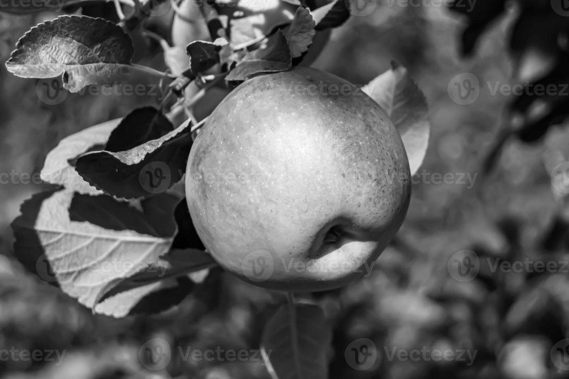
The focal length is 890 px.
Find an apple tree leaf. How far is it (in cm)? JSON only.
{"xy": [91, 239], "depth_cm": 35.3}
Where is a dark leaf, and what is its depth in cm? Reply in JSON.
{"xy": [139, 165], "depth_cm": 29.8}
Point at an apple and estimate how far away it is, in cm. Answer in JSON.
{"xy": [298, 180], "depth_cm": 27.2}
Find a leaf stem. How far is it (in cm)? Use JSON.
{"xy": [152, 71], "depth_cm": 32.0}
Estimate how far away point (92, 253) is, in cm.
35.2
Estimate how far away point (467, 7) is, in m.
0.46
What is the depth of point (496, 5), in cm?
46.7
